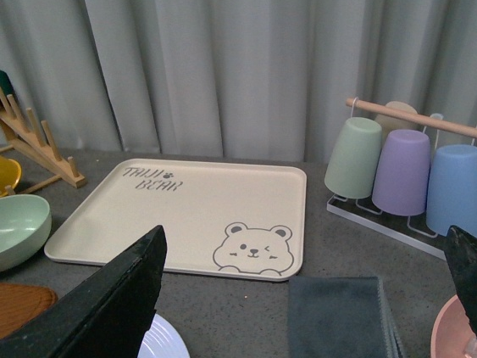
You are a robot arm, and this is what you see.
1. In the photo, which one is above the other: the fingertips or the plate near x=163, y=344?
the fingertips
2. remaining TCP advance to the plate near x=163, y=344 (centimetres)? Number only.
12.4
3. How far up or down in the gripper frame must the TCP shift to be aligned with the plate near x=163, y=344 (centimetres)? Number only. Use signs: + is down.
26.4
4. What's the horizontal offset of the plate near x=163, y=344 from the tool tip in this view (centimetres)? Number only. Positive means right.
-11.9
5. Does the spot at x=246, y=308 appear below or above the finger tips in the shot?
below
